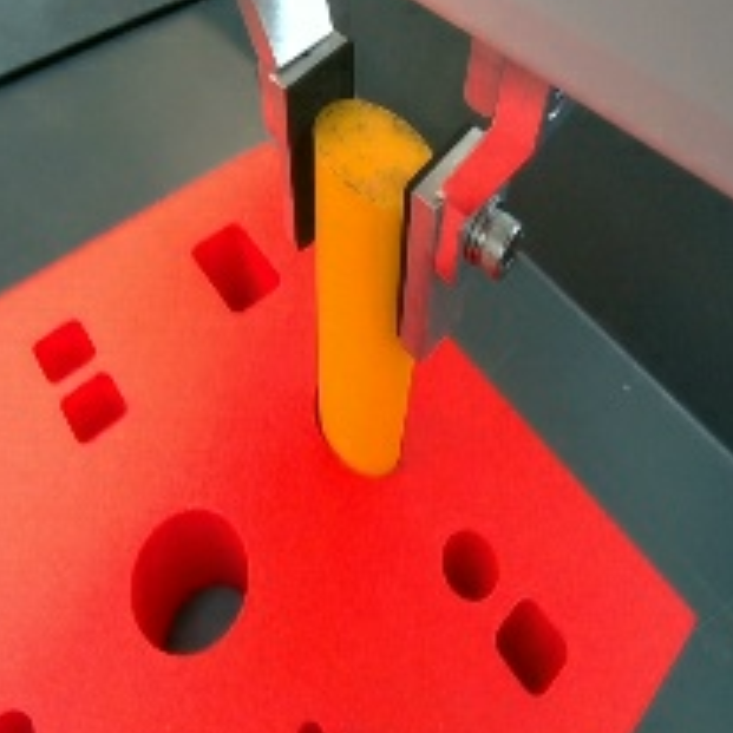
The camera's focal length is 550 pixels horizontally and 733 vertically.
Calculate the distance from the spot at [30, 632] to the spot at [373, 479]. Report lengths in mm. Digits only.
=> 109
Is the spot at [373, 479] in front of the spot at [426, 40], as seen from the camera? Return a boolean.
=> true
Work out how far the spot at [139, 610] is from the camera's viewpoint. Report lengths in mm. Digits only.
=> 168
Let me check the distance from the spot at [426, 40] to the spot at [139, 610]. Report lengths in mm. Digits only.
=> 254
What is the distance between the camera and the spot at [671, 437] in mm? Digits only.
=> 268
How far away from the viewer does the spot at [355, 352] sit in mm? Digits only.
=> 151
